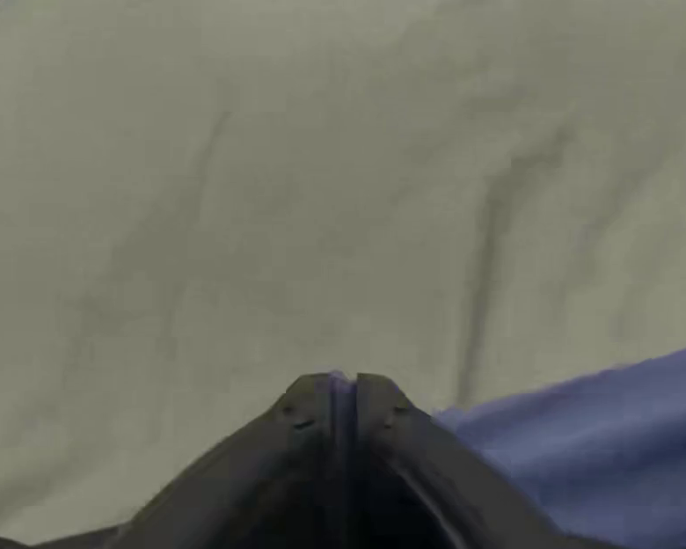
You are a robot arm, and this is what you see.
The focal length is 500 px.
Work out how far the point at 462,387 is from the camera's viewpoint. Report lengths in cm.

The camera is 22 centimetres from the point at 462,387.

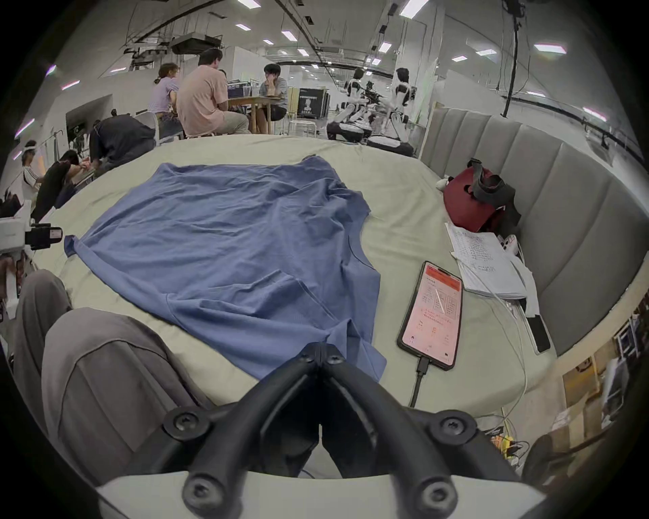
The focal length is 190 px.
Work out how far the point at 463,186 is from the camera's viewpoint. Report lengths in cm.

The camera is 42 centimetres from the point at 463,186.

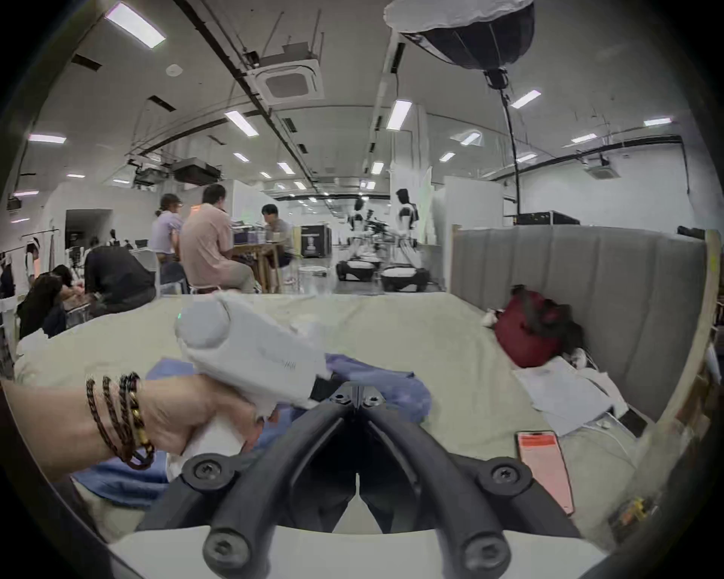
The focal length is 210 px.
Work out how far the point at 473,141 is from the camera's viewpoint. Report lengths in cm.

The camera is 552 centimetres from the point at 473,141.

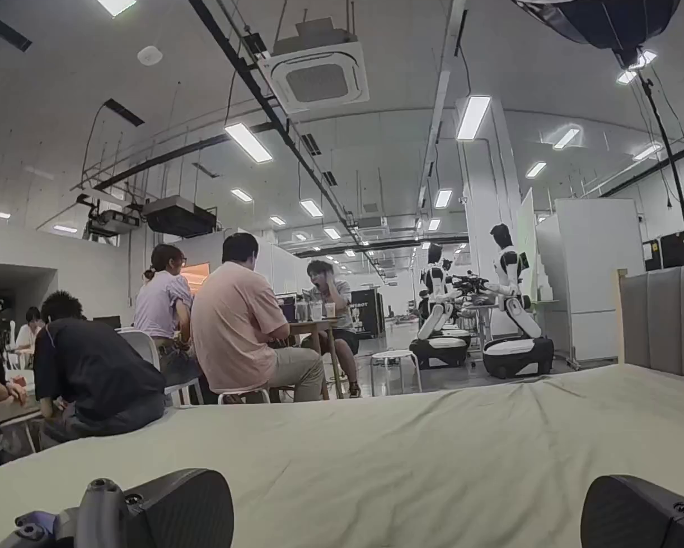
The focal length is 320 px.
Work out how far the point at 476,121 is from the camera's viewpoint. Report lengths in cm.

The camera is 407 centimetres from the point at 476,121.

